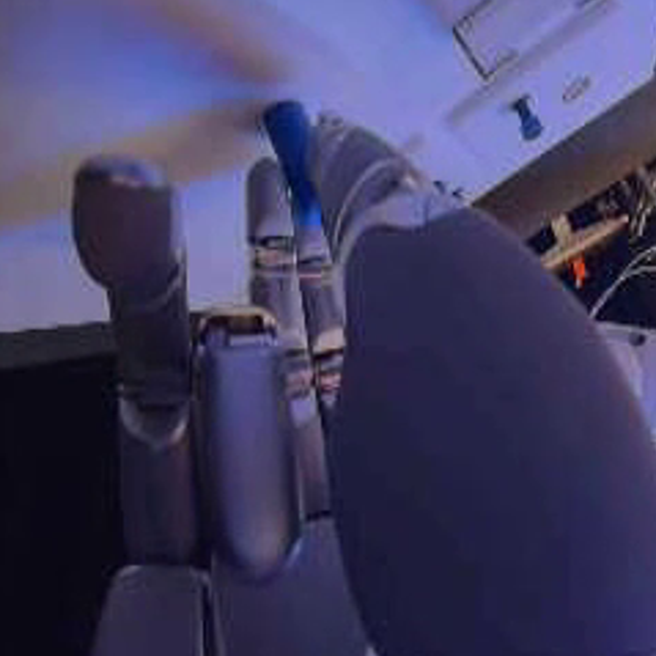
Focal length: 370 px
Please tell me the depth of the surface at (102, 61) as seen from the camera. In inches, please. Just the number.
3.6
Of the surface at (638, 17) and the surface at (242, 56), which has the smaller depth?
surface at (242, 56)
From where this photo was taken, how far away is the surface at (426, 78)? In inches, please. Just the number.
6.0
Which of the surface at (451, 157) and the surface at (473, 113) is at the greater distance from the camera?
surface at (451, 157)
